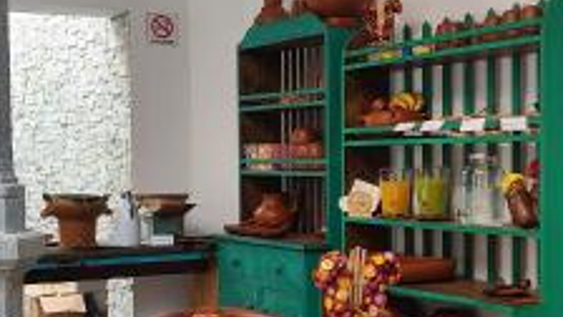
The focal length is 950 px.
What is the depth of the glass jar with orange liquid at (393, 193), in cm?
402.3
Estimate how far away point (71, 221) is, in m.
4.918
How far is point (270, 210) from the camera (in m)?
4.764
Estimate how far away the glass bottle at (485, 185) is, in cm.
369.9
